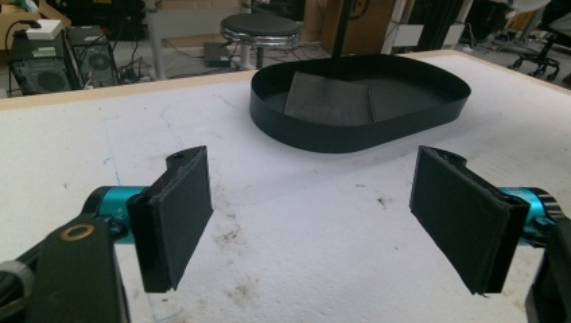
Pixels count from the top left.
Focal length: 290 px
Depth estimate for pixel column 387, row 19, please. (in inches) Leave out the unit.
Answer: 90.6
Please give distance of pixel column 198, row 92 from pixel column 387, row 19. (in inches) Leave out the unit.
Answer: 94.3
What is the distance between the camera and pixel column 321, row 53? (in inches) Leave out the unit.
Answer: 104.1
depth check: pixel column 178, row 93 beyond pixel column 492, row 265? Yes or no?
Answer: yes
